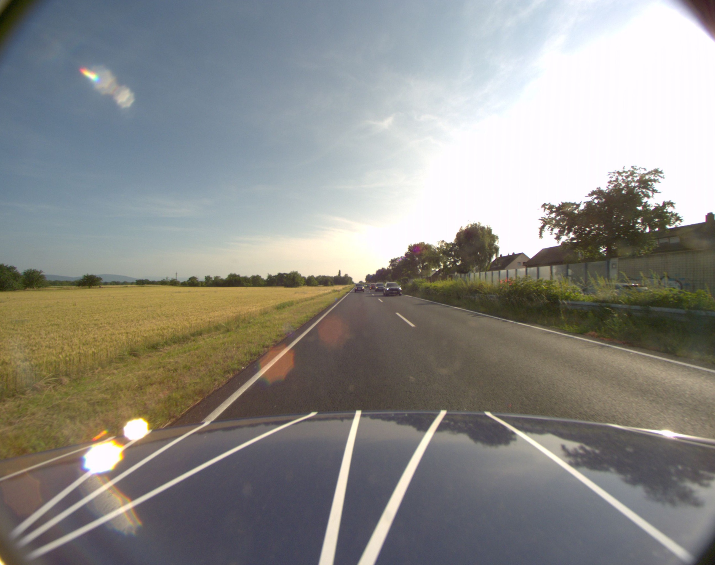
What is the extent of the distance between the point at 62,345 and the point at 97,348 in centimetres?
197

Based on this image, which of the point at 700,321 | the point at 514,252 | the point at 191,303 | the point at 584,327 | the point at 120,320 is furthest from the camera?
the point at 514,252

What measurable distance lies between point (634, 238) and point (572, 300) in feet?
80.0

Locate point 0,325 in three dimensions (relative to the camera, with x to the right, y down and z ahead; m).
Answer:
(-17.69, 1.96, 12.40)

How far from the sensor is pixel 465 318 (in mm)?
10825

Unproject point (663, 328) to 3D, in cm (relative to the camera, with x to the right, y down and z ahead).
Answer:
(762, 109, 630)

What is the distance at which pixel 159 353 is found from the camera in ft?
27.8

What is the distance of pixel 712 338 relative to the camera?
5.41m

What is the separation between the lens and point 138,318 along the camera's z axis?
14.1 m

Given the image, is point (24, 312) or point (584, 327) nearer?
point (584, 327)

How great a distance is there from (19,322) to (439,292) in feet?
88.1

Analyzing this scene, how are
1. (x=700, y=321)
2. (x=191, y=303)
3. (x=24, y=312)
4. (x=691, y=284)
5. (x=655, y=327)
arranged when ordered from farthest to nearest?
(x=191, y=303), (x=24, y=312), (x=691, y=284), (x=655, y=327), (x=700, y=321)

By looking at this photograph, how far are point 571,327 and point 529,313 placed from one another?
8.70 ft

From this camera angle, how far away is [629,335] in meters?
6.69

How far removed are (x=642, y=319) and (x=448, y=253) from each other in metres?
53.7

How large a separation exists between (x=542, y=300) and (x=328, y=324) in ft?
28.6

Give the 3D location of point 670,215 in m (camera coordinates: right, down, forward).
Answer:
(30.80, -6.87, 24.80)

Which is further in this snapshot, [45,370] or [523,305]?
[523,305]

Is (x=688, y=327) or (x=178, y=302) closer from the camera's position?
(x=688, y=327)

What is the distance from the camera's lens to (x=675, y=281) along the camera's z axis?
1578cm

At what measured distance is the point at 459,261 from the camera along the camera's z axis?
208 ft

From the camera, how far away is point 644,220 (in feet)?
76.8

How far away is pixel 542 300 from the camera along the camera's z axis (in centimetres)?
1025
